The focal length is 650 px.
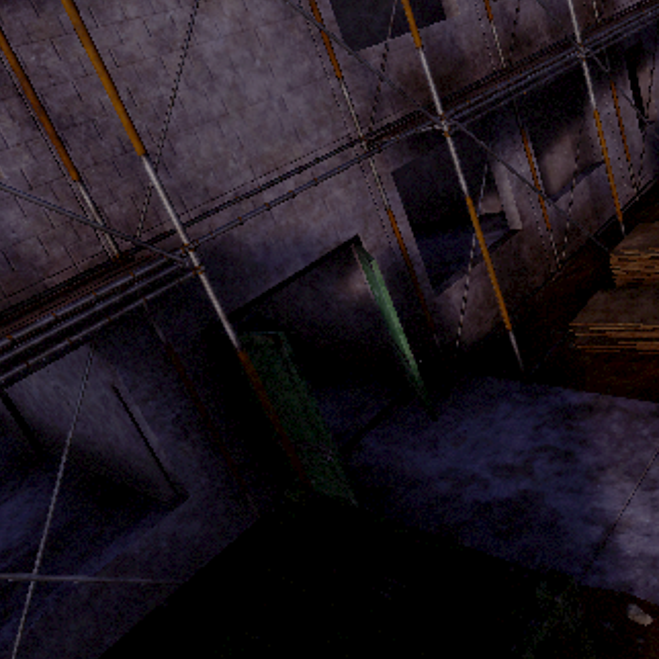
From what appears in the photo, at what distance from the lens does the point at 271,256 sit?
8734 mm

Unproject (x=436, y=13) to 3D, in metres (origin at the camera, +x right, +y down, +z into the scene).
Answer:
(2.77, -7.98, 16.28)

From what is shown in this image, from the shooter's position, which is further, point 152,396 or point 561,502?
point 152,396

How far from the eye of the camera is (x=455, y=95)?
10.7 meters

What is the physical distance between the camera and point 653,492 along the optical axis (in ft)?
22.6

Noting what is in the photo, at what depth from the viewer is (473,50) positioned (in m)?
11.4

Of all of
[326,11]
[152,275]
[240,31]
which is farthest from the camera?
[326,11]

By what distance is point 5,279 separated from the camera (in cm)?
678

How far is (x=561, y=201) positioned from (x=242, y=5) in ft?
25.8

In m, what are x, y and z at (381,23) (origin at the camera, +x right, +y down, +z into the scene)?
(1.49, -8.28, 17.62)

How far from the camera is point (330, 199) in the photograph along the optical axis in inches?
368

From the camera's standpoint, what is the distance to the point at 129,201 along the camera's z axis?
754 centimetres

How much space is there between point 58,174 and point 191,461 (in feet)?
11.5

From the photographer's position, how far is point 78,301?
18.0 feet

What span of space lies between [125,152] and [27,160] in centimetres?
102

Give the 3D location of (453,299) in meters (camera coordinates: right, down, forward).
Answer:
(2.18, -0.52, 11.11)

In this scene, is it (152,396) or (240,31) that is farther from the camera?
(240,31)

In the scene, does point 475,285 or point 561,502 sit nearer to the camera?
point 561,502

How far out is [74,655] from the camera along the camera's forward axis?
7.24m

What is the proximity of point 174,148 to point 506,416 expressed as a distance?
18.3 feet

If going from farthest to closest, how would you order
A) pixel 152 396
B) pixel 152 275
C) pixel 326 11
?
pixel 326 11, pixel 152 396, pixel 152 275

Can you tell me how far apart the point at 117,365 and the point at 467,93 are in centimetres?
693

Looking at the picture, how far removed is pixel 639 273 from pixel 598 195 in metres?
4.64
